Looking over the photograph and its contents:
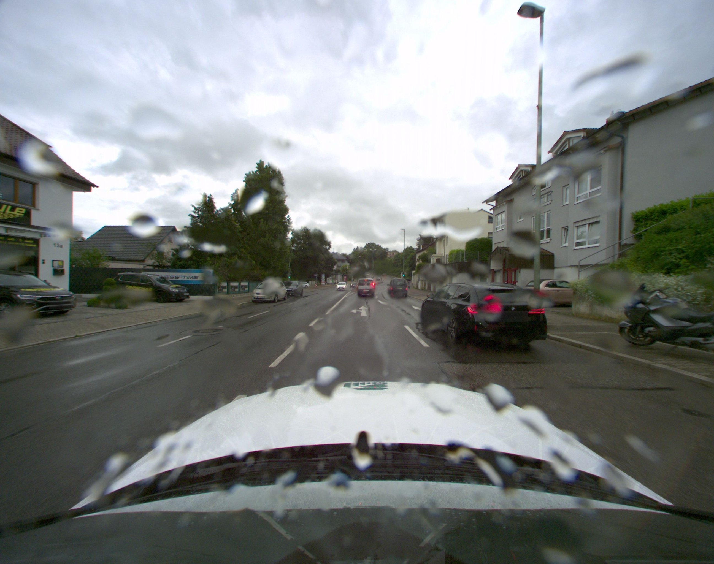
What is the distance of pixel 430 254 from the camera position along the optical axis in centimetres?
5248

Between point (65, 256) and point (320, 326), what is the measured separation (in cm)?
1590

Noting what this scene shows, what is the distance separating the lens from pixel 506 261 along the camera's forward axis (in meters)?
19.4

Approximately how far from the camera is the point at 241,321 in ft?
34.4

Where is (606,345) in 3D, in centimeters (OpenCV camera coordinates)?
(526, 138, 574)

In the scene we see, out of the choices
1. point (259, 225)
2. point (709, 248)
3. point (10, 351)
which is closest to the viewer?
point (10, 351)

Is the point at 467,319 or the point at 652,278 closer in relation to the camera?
the point at 467,319

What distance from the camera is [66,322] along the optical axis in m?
9.11

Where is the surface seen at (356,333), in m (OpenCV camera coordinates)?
(-0.18, 1.55, 7.87)

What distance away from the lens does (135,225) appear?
3397 cm

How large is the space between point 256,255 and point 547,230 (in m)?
28.0

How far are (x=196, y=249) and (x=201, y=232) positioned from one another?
154cm

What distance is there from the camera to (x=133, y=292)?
52.5 ft

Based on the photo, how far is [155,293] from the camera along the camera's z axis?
52.6 feet

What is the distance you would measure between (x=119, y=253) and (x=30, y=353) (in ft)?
109

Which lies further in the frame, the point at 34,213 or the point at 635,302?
the point at 34,213

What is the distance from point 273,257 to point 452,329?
27191 millimetres

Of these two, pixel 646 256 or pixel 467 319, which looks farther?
pixel 646 256

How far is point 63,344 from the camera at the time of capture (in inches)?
264

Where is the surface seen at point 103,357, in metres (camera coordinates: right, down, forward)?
(-5.29, 1.55, 5.46)

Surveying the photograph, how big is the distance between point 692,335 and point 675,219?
25.2 ft

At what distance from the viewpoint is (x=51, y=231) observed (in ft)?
45.3

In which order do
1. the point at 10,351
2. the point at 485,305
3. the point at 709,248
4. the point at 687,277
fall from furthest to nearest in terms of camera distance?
the point at 709,248, the point at 687,277, the point at 10,351, the point at 485,305
